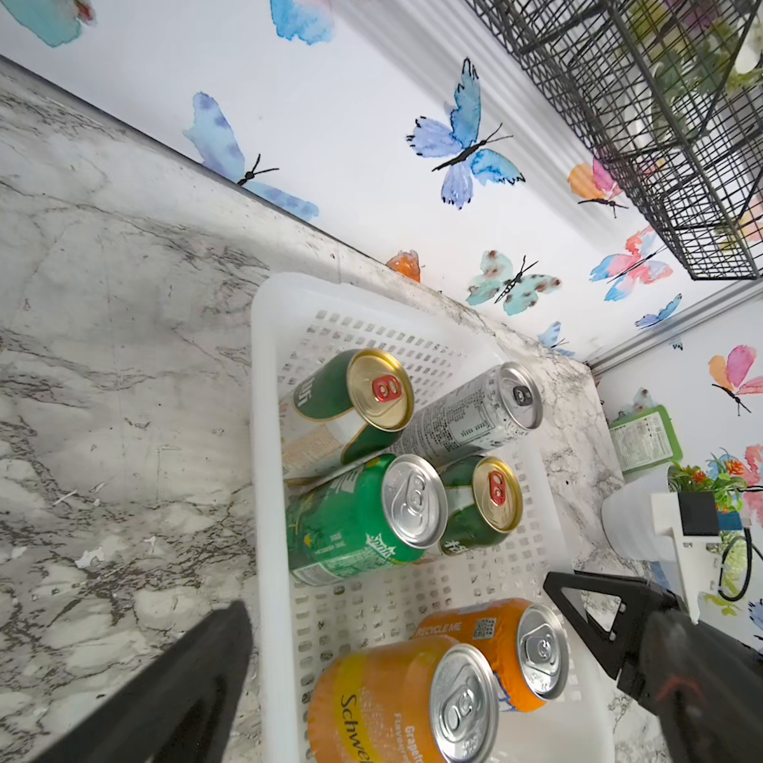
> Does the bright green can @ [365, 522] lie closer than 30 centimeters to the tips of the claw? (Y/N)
Y.
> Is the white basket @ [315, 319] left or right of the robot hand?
Left.
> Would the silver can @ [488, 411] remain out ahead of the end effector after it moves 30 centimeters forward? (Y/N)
N.
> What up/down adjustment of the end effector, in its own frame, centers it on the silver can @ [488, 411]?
Down: 7.3 centimeters.
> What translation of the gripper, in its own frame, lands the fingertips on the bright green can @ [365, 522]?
Left: 4.6 centimeters, down: 8.8 centimeters, forward: 12.5 centimeters.
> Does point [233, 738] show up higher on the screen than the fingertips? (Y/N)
N.
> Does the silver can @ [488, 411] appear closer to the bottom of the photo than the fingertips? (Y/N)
N.
